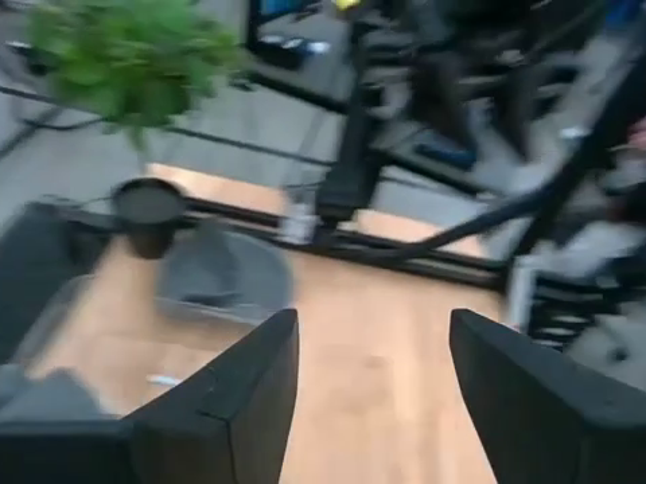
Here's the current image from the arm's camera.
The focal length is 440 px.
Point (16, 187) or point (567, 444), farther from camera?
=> point (16, 187)
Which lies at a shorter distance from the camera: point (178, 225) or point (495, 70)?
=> point (495, 70)
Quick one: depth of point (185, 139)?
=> around 2.65m
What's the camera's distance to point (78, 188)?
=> around 2.19m
